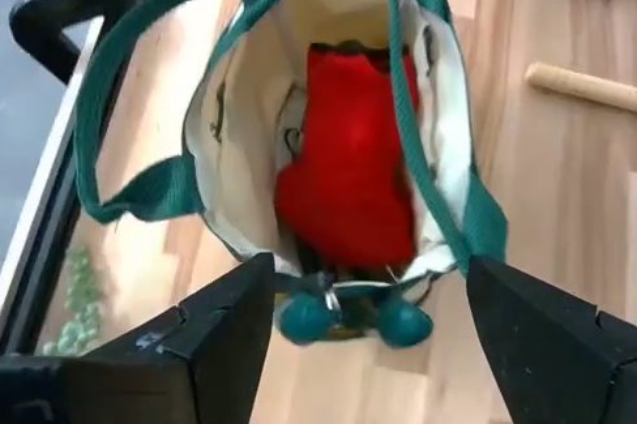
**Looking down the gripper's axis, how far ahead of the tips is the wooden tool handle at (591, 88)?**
roughly 240 millimeters

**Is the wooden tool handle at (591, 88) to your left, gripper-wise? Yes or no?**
no

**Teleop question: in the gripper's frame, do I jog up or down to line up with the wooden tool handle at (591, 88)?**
up

